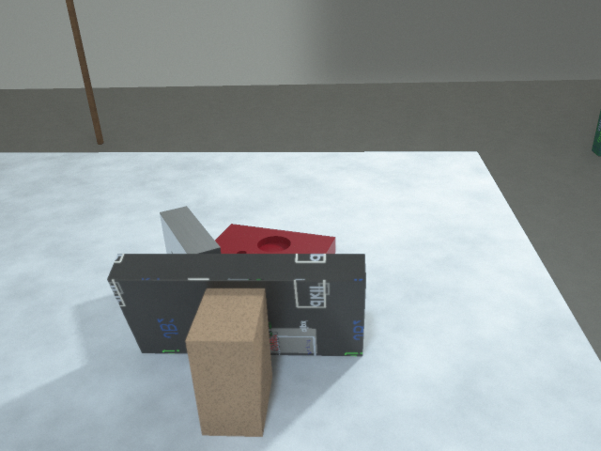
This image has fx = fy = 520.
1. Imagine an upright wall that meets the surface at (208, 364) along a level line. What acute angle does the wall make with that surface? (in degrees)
0
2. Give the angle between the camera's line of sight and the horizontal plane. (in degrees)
27
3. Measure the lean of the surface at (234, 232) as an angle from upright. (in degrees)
90
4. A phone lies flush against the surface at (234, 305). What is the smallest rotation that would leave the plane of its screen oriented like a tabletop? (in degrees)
0
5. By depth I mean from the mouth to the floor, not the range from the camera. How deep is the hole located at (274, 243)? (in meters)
0.008
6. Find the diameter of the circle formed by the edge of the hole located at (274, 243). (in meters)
0.034
